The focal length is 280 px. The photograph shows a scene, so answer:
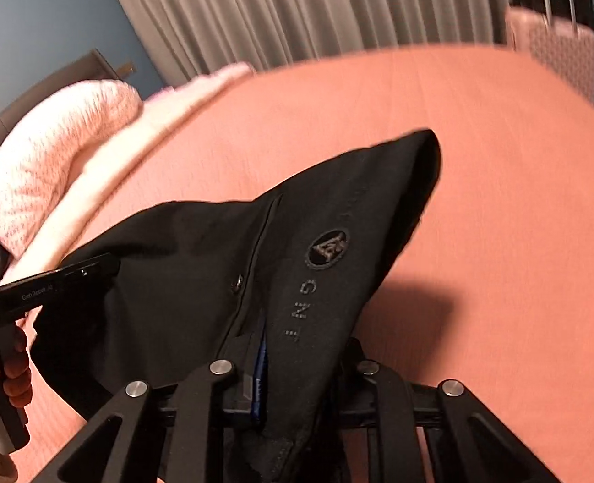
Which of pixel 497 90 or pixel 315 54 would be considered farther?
pixel 315 54

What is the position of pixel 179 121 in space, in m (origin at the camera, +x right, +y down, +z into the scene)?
(-0.371, -0.378, 0.785)

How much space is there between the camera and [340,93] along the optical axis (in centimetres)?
58.2

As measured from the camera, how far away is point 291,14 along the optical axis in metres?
1.132

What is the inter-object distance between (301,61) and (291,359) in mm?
1612

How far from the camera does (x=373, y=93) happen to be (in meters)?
0.537

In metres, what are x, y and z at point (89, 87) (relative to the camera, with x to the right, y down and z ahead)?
(-0.766, -0.567, 0.717)

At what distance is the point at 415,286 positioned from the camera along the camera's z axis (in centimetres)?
22.7

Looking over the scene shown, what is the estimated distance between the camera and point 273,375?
0.266 feet

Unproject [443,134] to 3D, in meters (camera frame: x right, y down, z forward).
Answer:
(0.221, -0.161, 0.364)

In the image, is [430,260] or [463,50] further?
[463,50]

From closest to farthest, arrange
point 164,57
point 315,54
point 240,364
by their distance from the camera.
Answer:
point 240,364 → point 315,54 → point 164,57

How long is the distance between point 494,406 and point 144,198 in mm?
617

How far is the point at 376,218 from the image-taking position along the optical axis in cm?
9.2

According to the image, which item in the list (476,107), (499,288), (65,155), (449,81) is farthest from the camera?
(65,155)

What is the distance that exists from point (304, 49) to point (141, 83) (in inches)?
46.39

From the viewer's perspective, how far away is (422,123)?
0.400 meters

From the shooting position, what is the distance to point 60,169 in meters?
0.671

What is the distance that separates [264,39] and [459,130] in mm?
1390

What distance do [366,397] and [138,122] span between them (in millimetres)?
1142

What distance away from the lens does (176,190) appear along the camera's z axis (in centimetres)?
48.1

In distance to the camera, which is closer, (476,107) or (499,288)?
(499,288)

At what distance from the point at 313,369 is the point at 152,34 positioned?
2.215m
